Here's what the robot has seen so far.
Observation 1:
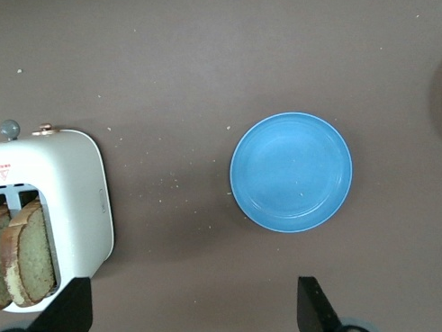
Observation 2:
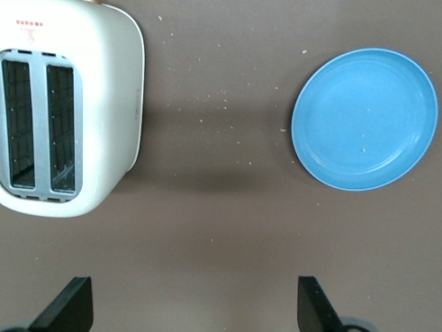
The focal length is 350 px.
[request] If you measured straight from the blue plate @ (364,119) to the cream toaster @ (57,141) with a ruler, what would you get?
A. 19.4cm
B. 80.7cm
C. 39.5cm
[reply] C
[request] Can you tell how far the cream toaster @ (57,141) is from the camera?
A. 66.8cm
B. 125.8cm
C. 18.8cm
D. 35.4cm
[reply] D
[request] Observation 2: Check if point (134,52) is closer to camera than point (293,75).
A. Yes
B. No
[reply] A
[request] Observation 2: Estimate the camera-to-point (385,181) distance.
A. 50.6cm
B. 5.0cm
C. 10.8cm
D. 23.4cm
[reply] A
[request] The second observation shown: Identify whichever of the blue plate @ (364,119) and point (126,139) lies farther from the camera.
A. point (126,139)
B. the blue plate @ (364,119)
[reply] B
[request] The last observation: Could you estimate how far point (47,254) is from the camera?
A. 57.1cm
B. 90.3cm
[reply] A
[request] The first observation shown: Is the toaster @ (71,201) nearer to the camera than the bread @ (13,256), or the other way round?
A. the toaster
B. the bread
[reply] B
